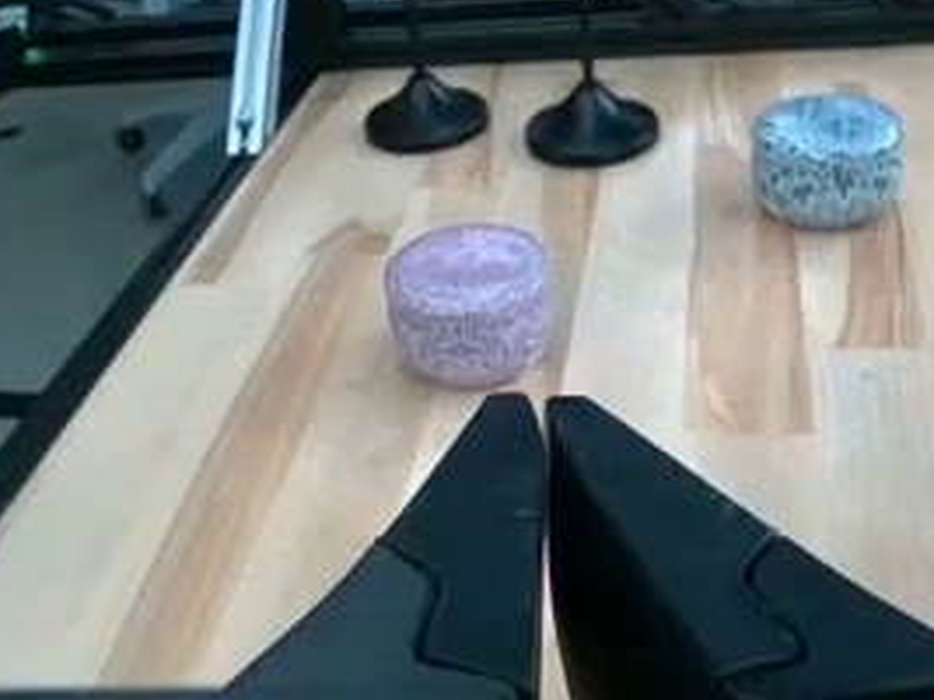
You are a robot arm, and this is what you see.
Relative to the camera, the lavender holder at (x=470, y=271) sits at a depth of 417 millimetres.
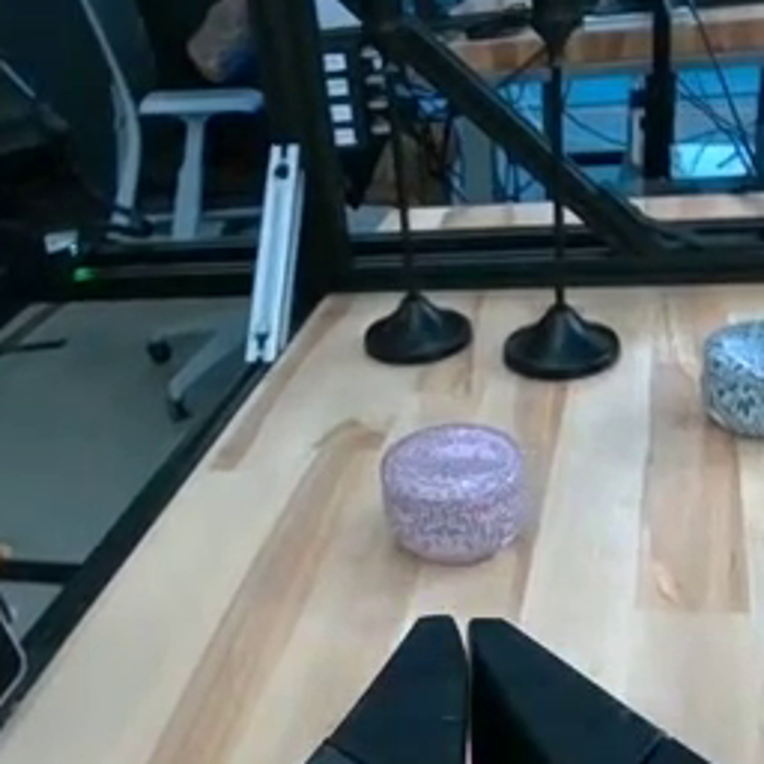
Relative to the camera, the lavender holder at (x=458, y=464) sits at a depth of 413 millimetres.
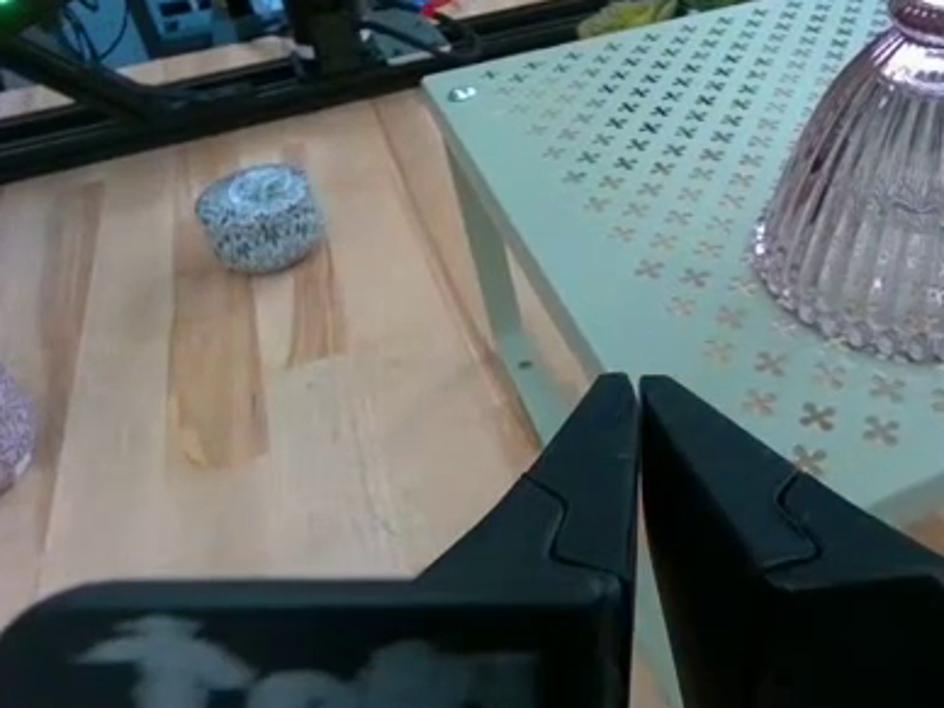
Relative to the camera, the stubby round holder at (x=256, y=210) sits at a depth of 415 millimetres.
